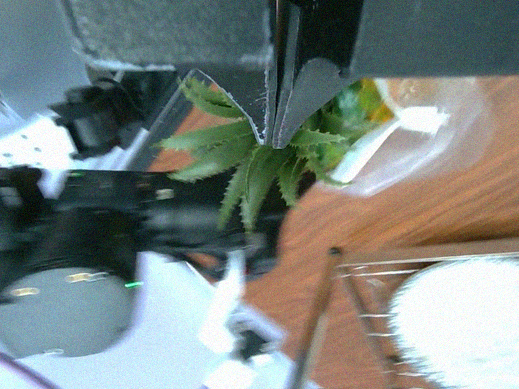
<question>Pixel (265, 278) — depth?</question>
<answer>approx. 639 mm</answer>
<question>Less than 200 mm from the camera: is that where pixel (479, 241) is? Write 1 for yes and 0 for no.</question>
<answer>0</answer>
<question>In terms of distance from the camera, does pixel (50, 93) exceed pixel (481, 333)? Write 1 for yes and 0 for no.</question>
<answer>1</answer>
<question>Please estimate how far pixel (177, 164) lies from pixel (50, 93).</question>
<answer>approx. 282 mm</answer>
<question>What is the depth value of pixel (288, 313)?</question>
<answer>approx. 669 mm</answer>
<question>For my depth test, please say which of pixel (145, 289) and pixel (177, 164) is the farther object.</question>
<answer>pixel (145, 289)</answer>
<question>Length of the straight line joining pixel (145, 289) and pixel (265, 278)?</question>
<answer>approx. 264 mm</answer>
